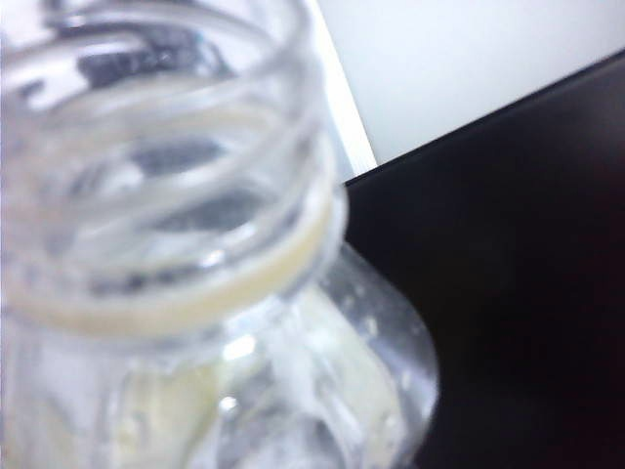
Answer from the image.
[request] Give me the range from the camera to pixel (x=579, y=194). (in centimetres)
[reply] 18.9 centimetres
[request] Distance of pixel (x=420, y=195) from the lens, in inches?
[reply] 8.9 inches
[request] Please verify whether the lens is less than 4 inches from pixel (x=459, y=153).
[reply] no
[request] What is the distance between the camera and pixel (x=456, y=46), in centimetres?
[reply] 32.3 centimetres
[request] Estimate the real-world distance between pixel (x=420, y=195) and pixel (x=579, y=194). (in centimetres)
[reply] 7.0 centimetres
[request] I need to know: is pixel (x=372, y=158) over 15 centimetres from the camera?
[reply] yes
